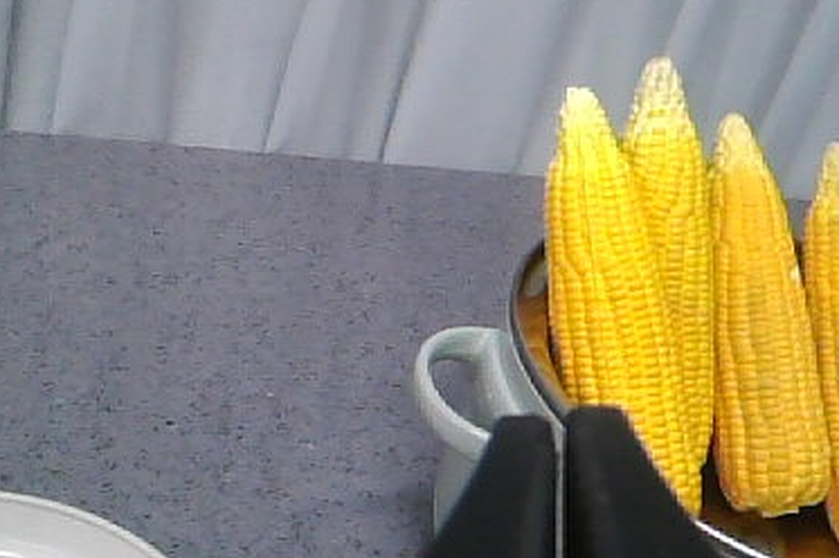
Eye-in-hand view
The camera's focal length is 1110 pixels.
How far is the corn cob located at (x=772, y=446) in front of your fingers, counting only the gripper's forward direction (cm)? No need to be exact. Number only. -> 29
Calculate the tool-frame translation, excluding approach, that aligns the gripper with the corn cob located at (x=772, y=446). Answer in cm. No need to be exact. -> right: 9 and down: 19
